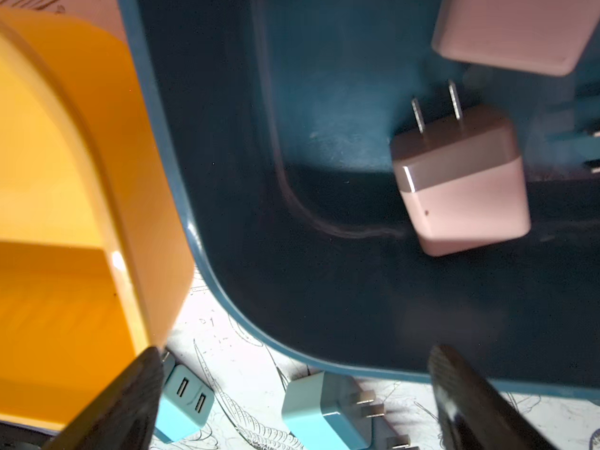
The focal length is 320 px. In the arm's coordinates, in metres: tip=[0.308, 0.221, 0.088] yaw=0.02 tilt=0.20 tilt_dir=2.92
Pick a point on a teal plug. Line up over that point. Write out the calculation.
Teal plug: pixel (387, 441)
Where the gripper would land: (327, 236)
Gap right in the image ≈ 0.045 m
Gap up in the image ≈ -0.147 m
Image right, in the arm's axes = (cos(yaw), sin(yaw)) = (cos(0.02), sin(0.02)) = (1.000, 0.020)
Image up, in the arm's axes = (-sin(yaw), cos(yaw)) = (-0.020, 1.000)
Move = gap right × image right + gap up × image up = 0.045 × (1.000, 0.020) + (-0.147) × (-0.020, 1.000) = (0.048, -0.146) m
New position = tip + move = (0.308, 0.221) + (0.048, -0.146) = (0.356, 0.075) m
Length of the move = √(0.048² + (-0.146)²) = 0.154 m
Lined up before moving (within 0.02 m)? 0.154 ≥ 0.02, so no
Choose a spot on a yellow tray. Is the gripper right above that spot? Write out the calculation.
Yellow tray: pixel (20, 263)
Where the gripper would land: (327, 236)
Gap right in the image ≈ -0.192 m
Gap up in the image ≈ -0.039 m
Image right, in the arm's axes = (cos(yaw), sin(yaw)) = (cos(0.02), sin(0.02)) = (1.000, 0.020)
Image up, in the arm's axes = (-sin(yaw), cos(yaw)) = (-0.020, 1.000)
Move = gap right × image right + gap up × image up = -0.192 × (1.000, 0.020) + (-0.039) × (-0.020, 1.000) = (-0.191, -0.043) m
New position = tip + move = (0.308, 0.221) + (-0.191, -0.043) = (0.117, 0.178) m
Length of the move = √((-0.191)² + (-0.043)²) = 0.196 m
Lined up (within 0.02 m)? 0.196 ≥ 0.02, so no
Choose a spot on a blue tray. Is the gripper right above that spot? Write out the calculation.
Blue tray: pixel (280, 5)
Where the gripper would land: (327, 236)
Gap right in the image ≈ -0.023 m
Gap up in the image ≈ 0.094 m
Image right, in the arm's axes = (cos(yaw), sin(yaw)) = (cos(0.02), sin(0.02)) = (1.000, 0.020)
Image up, in the arm's axes = (-sin(yaw), cos(yaw)) = (-0.020, 1.000)
Move = gap right × image right + gap up × image up = -0.023 × (1.000, 0.020) + 0.094 × (-0.020, 1.000) = (-0.025, 0.094) m
New position = tip + move = (0.308, 0.221) + (-0.025, 0.094) = (0.283, 0.315) m
Length of the move = √((-0.025)² + 0.094²) = 0.097 m
Lined up (within 0.02 m)? 0.097 ≥ 0.02, so no
